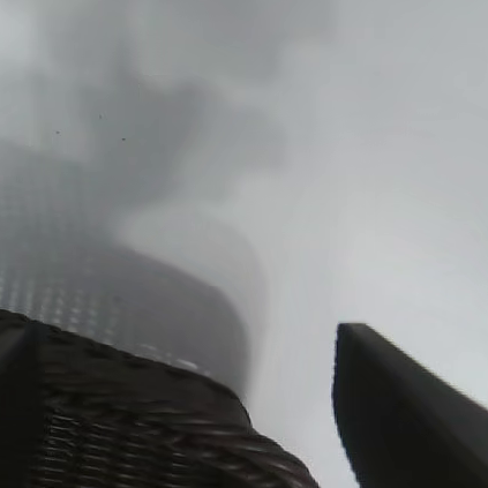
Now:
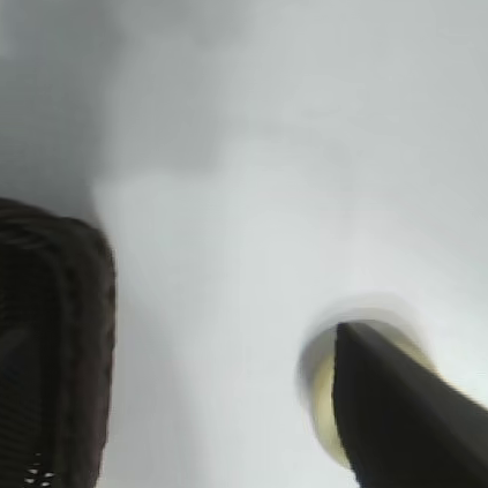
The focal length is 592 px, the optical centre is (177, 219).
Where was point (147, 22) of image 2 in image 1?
[324, 120]
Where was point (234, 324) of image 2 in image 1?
hidden
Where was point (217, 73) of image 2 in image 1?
[393, 179]
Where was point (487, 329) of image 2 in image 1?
out of view
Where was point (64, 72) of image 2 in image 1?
[231, 156]
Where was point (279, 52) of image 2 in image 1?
[463, 168]
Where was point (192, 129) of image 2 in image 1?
[358, 231]
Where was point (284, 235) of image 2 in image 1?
[448, 356]
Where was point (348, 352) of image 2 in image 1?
on the gripper
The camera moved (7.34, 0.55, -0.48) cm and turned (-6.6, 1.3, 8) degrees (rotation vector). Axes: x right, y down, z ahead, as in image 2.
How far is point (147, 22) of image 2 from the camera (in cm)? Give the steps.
Match in image 1: (324, 120)
Lens distortion: small
Corrected for the turn = (324, 120) rotated by (6.6, -1.3, -8) degrees = (293, 30)
Shift in x = 293 − 147 = 146 px
Pixels from centre = 293 − 177 = 116 px
Depth = (focal length × move right − pixels from centre × move ahead) ÷ shift = (592 × 7.34 − 116 × (-0.48)) ÷ 146 = (4345.28 − (-55.68)) ÷ 146 = 4400.96 ÷ 146 = 30.1 cm
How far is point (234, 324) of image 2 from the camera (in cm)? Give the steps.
Match in image 1: hidden, so can't triangulate
Depth ≈ 30.2 cm
